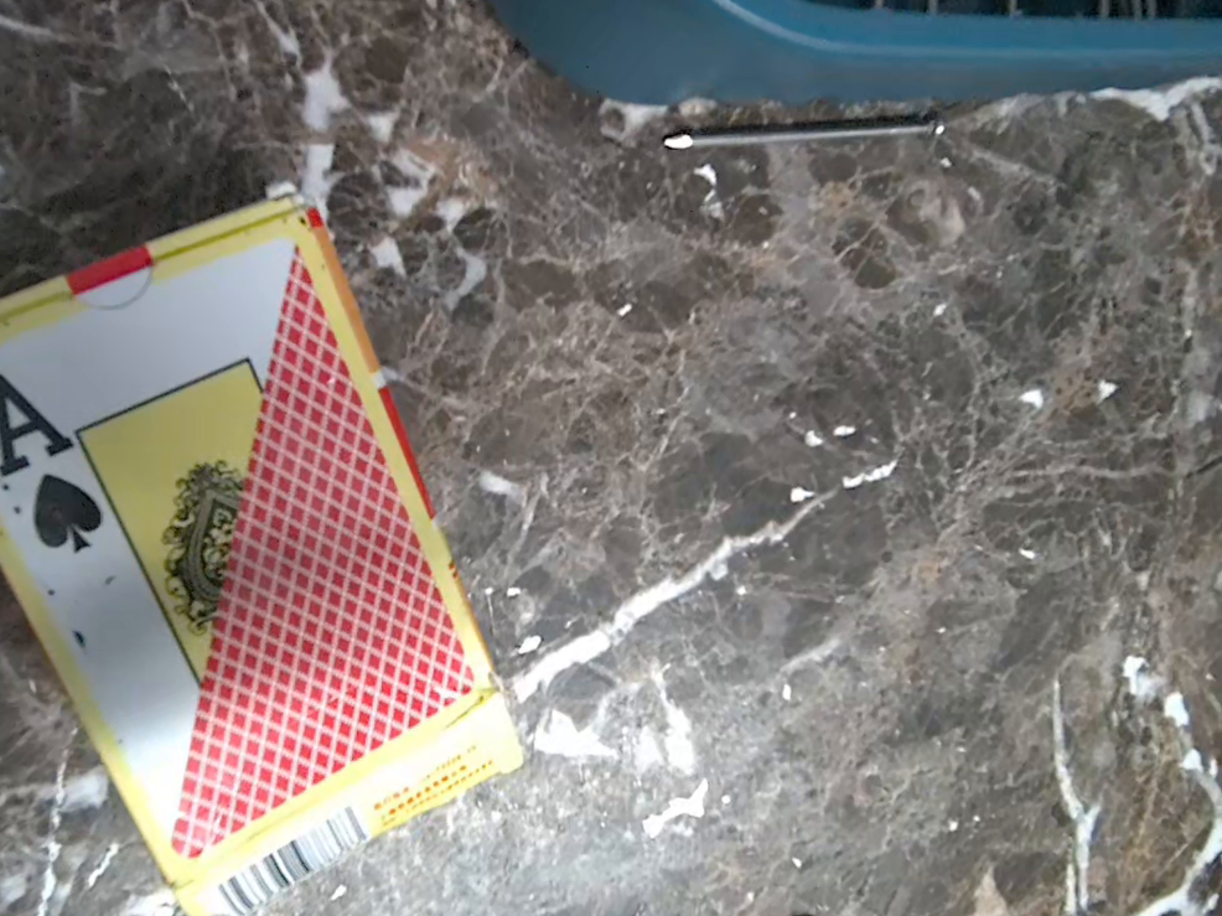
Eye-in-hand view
Q1. Guess how far the playing-card box is from the lens. No need to be exact.
A1. 13 centimeters

Q2. how long is the playing-card box actually, not in the image
No need to be exact.
A2. 10 centimeters

